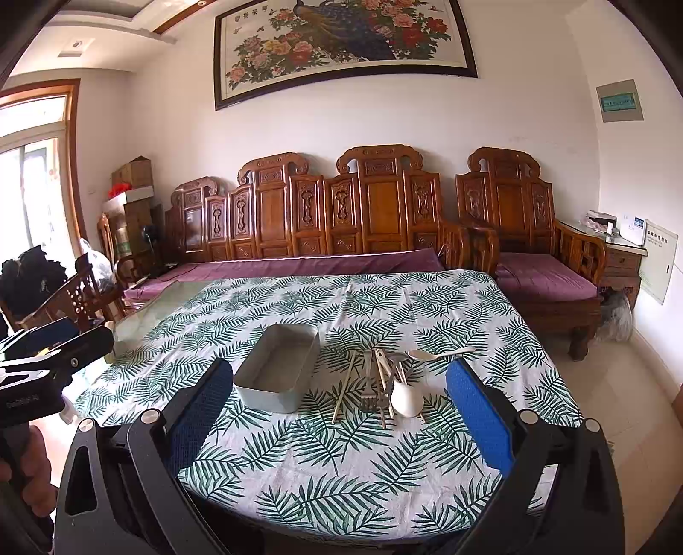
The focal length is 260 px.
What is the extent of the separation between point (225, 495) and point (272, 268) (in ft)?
4.177

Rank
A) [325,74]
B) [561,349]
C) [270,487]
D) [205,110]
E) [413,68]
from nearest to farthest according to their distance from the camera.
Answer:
1. [270,487]
2. [561,349]
3. [413,68]
4. [325,74]
5. [205,110]

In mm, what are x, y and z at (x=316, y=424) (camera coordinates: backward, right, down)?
(-387, -38, 221)

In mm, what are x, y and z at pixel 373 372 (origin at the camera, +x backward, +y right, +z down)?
(-488, 65, 162)

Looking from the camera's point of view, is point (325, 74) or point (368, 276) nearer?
point (368, 276)

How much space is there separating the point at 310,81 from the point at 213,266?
1396 millimetres

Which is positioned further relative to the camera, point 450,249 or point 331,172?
point 331,172

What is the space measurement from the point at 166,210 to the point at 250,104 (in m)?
1.142

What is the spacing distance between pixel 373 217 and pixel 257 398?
1.300m

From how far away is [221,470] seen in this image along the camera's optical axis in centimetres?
29.8

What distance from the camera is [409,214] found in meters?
1.457

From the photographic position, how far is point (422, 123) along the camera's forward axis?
1307 millimetres

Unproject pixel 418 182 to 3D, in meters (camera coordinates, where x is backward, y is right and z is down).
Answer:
(-1.403, 0.460, -0.618)

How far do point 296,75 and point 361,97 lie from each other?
0.466m

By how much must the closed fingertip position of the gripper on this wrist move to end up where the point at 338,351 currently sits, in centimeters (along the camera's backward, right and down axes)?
(-43.2, -0.3, 10.2)

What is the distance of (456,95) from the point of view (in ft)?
3.861

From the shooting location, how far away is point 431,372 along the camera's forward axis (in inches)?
18.36

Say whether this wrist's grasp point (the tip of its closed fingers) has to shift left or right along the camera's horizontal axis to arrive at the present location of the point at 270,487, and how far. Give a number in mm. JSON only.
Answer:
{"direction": "left", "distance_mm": 97}

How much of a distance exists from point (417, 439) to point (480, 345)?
0.281 m

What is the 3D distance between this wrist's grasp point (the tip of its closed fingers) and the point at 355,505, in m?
0.269

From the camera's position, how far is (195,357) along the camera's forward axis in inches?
22.28

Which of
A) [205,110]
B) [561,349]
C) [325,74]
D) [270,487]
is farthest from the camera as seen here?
[205,110]

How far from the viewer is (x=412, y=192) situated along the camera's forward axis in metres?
1.426

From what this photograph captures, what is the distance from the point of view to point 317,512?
243 millimetres

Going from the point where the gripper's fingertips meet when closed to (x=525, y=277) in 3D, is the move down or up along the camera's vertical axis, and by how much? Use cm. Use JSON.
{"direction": "up", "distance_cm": 8.4}

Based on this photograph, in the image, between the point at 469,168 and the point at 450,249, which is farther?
the point at 469,168

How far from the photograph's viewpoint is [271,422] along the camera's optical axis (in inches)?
15.50
